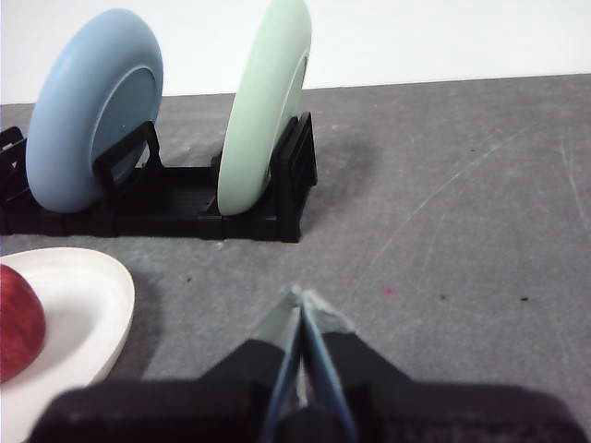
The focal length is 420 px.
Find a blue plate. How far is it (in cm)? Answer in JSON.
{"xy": [93, 111], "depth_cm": 32.7}
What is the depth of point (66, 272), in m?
0.333
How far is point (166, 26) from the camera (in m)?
0.740
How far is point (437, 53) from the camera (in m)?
0.691
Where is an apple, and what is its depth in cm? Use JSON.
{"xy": [17, 335], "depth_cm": 25.3}
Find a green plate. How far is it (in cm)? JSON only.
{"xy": [263, 114], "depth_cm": 28.3}
